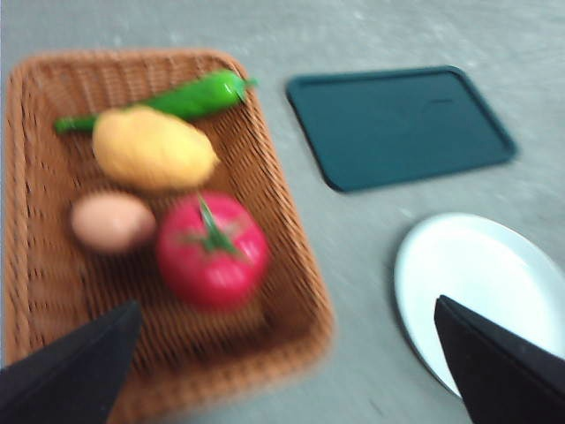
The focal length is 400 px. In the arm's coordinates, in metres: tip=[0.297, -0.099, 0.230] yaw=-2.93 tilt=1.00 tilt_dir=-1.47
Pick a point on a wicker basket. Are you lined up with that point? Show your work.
Wicker basket: at (195, 358)
Where the gripper would land, going straight down: (242, 423)
Offset right in the picture ≈ -0.038 m
Offset up in the picture ≈ 0.040 m
Picture right, in the arm's axes = (cos(yaw), sin(yaw)) = (cos(-2.93), sin(-2.93)) = (-0.978, -0.210)
Picture up, in the arm's axes = (-sin(yaw), cos(yaw)) = (0.210, -0.978)
Move = offset right × picture right + offset up × picture up = -0.038 × (-0.978, -0.210) + 0.040 × (0.210, -0.978) = (0.046, -0.031) m
Target = tip + move = (0.297, -0.099) + (0.046, -0.031) = (0.343, -0.130) m
Distance to move = √(0.046² + (-0.031)²) = 0.055 m
Lined up (within 0.02 m)? 0.055 ≥ 0.02, so no
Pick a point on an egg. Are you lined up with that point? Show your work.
Egg: at (110, 221)
Where the gripper would land, going straight down: (242, 423)
Offset right in the picture ≈ -0.109 m
Offset up in the picture ≈ 0.120 m
Picture right, in the arm's axes = (cos(yaw), sin(yaw)) = (cos(-2.93), sin(-2.93)) = (-0.978, -0.210)
Picture up, in the arm's axes = (-sin(yaw), cos(yaw)) = (0.210, -0.978)
Move = offset right × picture right + offset up × picture up = -0.109 × (-0.978, -0.210) + 0.120 × (0.210, -0.978) = (0.132, -0.094) m
Target = tip + move = (0.297, -0.099) + (0.132, -0.094) = (0.429, -0.193) m
Distance to move = √(0.132² + (-0.094)²) = 0.162 m
Lined up (within 0.02 m)? 0.162 ≥ 0.02, so no
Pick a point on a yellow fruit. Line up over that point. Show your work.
Yellow fruit: at (146, 147)
Where the gripper would land, going straight down: (242, 423)
Offset right in the picture ≈ -0.092 m
Offset up in the picture ≈ 0.174 m
Picture right, in the arm's axes = (cos(yaw), sin(yaw)) = (cos(-2.93), sin(-2.93)) = (-0.978, -0.210)
Picture up, in the arm's axes = (-sin(yaw), cos(yaw)) = (0.210, -0.978)
Move = offset right × picture right + offset up × picture up = -0.092 × (-0.978, -0.210) + 0.174 × (0.210, -0.978) = (0.127, -0.151) m
Target = tip + move = (0.297, -0.099) + (0.127, -0.151) = (0.424, -0.250) m
Distance to move = √(0.127² + (-0.151)²) = 0.197 m
Lined up to begin with (within 0.02 m)? 0.197 ≥ 0.02, so no
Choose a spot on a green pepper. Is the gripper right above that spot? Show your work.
Green pepper: at (221, 88)
Where the gripper would land, going straight down: (242, 423)
Offset right in the picture ≈ -0.043 m
Offset up in the picture ≈ 0.244 m
Picture right, in the arm's axes = (cos(yaw), sin(yaw)) = (cos(-2.93), sin(-2.93)) = (-0.978, -0.210)
Picture up, in the arm's axes = (-sin(yaw), cos(yaw)) = (0.210, -0.978)
Move = offset right × picture right + offset up × picture up = -0.043 × (-0.978, -0.210) + 0.244 × (0.210, -0.978) = (0.093, -0.230) m
Target = tip + move = (0.297, -0.099) + (0.093, -0.230) = (0.390, -0.329) m
Distance to move = √(0.093² + (-0.230)²) = 0.248 m
Lined up (within 0.02 m)? 0.248 ≥ 0.02, so no
